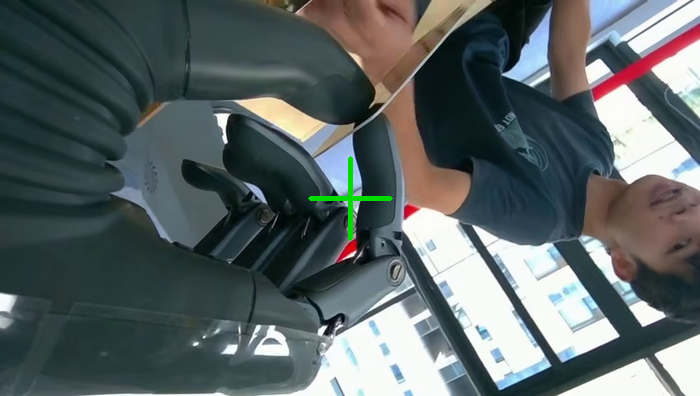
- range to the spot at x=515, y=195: 490mm
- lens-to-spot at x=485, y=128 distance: 524mm
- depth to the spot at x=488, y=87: 551mm
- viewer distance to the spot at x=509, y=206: 489mm
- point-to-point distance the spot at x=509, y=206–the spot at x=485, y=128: 123mm
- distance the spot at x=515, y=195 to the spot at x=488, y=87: 180mm
